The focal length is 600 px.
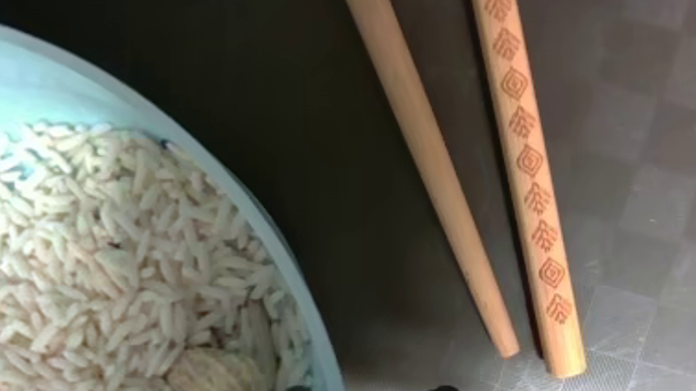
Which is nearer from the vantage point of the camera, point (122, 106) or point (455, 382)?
point (122, 106)

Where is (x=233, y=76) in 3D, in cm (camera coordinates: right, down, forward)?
(-2.2, -2.3, 11.7)

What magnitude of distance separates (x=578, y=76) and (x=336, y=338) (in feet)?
0.225

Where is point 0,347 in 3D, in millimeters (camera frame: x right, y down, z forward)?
(-64, 28, 112)

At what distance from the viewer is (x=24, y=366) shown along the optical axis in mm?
112

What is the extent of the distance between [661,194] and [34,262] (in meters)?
0.117

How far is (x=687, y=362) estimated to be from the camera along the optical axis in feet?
0.371

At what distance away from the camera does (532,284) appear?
0.112 metres

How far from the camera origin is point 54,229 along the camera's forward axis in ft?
0.362

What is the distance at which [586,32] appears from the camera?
0.357ft

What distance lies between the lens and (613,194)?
11.1 cm

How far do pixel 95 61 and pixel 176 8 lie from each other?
0.064 ft

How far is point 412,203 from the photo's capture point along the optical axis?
0.116 meters

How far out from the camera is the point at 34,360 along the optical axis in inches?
4.39

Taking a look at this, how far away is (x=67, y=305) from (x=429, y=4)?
8.6 cm

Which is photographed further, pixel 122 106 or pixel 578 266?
pixel 578 266

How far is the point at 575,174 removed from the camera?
112 millimetres

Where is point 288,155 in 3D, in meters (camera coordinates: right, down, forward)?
(-0.011, -0.008, 0.117)

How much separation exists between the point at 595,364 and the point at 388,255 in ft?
0.151
